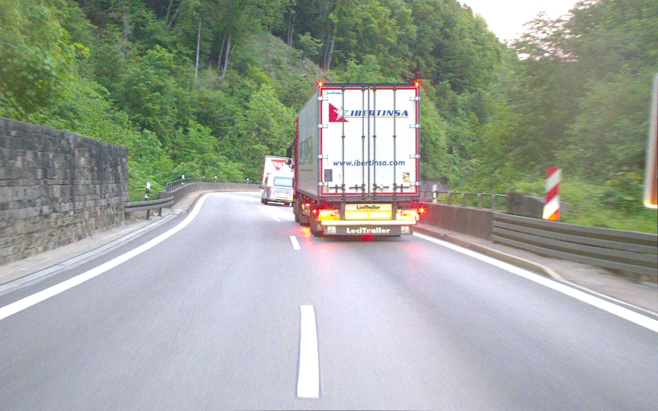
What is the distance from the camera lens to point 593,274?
754 inches

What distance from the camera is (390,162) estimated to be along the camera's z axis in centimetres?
2828

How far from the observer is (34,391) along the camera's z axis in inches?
344

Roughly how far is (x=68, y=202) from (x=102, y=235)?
4462mm

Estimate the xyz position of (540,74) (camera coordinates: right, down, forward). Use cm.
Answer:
(766, -452, 4210)

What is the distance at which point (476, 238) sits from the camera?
29.2 m

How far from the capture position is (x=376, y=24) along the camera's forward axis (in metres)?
28.0

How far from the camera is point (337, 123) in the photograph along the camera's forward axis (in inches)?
1106

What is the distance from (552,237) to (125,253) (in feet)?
29.2

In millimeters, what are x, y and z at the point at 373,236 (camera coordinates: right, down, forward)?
(1134, 844, 28469)

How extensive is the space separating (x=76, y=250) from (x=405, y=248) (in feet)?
24.5

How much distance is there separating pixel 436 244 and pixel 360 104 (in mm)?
3844

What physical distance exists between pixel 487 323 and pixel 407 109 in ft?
51.2

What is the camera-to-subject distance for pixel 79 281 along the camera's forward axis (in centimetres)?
1819

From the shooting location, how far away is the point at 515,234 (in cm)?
2564

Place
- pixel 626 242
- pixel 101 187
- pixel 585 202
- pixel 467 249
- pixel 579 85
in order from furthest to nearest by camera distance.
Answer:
pixel 579 85
pixel 101 187
pixel 467 249
pixel 585 202
pixel 626 242

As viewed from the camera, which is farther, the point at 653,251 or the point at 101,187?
the point at 101,187

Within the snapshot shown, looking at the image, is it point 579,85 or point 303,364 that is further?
point 579,85

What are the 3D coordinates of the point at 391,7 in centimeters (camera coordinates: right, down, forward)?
(154, -460, 2802)

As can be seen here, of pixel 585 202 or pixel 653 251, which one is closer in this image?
pixel 653 251

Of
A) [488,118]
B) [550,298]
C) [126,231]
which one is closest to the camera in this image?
[550,298]

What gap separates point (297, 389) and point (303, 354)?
172cm

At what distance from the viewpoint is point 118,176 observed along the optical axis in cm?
3361
